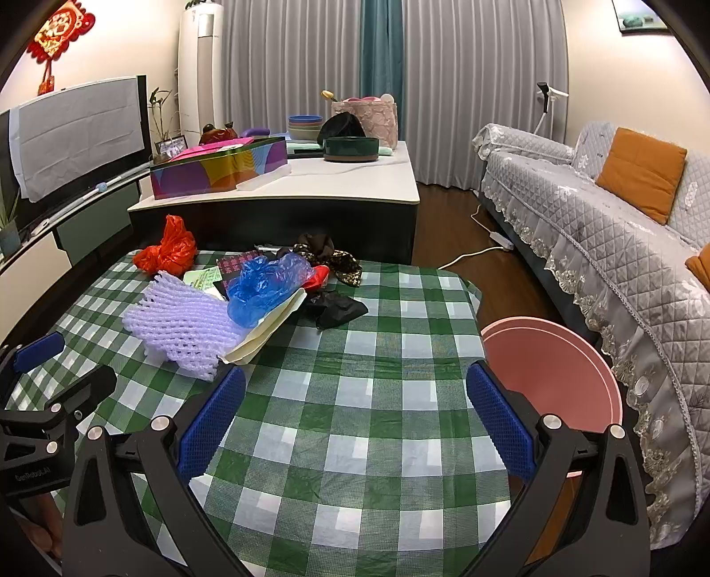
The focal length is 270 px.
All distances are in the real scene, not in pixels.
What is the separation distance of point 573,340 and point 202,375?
479 mm

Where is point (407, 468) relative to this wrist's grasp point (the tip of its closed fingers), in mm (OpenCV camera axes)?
(38, 95, 40)

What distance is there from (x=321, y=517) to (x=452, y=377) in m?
0.167

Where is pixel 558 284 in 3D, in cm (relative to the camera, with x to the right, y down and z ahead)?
(64.0, -2.2, 68.5)

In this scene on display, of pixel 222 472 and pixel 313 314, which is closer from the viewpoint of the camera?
pixel 222 472

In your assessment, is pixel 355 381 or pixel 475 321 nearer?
pixel 355 381

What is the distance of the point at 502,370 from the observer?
0.383 metres

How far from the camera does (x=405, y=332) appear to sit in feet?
0.940

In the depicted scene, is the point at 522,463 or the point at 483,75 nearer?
the point at 522,463

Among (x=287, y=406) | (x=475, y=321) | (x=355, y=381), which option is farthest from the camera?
(x=475, y=321)

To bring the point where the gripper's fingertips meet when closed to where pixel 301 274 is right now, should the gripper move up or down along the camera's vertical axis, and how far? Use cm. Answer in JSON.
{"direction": "up", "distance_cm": 5.1}

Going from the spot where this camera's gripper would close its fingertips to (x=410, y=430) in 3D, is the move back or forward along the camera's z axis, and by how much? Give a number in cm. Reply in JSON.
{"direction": "forward", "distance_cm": 6.6}

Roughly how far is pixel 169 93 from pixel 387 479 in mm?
2383

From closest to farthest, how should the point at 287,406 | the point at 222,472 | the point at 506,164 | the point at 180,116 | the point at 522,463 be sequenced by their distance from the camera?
the point at 522,463, the point at 222,472, the point at 287,406, the point at 506,164, the point at 180,116

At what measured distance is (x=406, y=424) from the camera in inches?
7.89

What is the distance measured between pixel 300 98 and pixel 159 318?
218.6cm

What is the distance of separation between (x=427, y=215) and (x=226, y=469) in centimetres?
151.9

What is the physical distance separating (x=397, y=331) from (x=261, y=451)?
181 millimetres

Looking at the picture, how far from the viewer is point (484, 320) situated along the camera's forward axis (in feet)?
2.458

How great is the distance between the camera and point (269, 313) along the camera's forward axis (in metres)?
0.225

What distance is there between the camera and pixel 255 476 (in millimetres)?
160

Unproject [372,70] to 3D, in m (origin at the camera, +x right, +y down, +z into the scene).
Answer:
(0.132, -1.619, 1.512)

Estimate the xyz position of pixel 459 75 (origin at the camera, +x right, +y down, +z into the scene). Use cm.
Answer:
(79.2, -163.5, 146.6)

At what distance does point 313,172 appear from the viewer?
495 mm

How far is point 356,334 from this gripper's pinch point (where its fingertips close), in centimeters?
15.5

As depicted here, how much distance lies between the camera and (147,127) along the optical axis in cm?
110.6

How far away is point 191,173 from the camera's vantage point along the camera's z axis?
0.395 m
